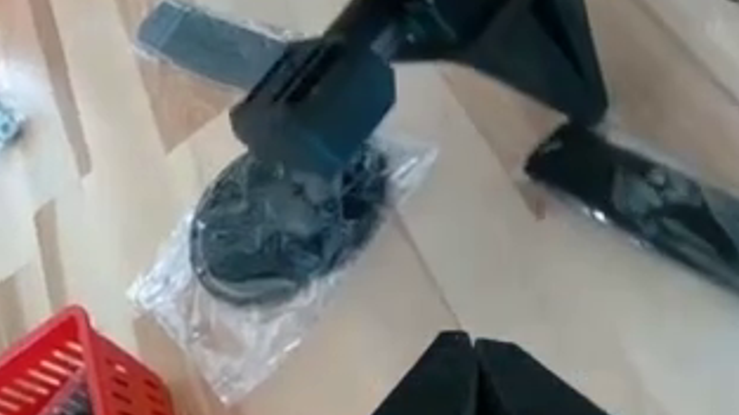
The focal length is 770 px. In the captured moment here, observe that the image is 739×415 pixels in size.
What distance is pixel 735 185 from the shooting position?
0.246 metres

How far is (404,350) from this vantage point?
28.0 centimetres

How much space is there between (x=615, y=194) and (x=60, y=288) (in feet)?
0.888

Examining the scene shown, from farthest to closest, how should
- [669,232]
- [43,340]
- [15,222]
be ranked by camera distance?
1. [15,222]
2. [43,340]
3. [669,232]

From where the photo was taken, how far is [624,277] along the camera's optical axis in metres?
0.252

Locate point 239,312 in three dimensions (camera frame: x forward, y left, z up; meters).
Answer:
(0.322, 0.054, -0.044)

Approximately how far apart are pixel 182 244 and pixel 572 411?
0.298m

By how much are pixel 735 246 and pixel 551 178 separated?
0.224 feet

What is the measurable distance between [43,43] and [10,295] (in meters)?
0.167

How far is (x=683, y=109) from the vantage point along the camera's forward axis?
0.266m

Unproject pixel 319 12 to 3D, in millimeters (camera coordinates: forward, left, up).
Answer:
(373, 23, 93)

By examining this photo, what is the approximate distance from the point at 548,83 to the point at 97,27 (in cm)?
30.0

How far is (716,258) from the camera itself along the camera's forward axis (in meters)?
0.239

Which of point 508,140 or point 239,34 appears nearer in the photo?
point 508,140

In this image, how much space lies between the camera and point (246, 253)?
0.323 metres

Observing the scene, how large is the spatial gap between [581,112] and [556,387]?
211 mm

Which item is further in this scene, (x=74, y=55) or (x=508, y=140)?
(x=74, y=55)

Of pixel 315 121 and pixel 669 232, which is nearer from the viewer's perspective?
pixel 315 121

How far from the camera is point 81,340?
0.279 metres

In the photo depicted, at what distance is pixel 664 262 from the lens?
0.812 feet

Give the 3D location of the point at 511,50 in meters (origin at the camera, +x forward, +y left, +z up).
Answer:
(0.250, -0.046, 0.051)

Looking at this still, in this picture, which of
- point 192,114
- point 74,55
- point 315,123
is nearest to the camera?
point 315,123

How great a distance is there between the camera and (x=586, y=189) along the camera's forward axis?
0.270 m
